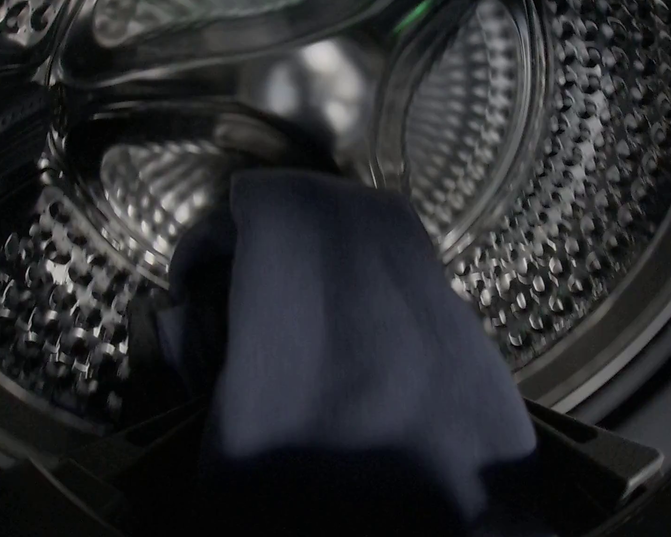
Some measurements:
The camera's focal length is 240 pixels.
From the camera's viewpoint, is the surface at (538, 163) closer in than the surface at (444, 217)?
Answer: yes
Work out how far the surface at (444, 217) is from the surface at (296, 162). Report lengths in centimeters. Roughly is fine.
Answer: 19 cm
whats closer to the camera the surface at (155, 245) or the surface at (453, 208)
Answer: the surface at (155, 245)
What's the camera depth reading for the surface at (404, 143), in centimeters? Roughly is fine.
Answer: 19 cm
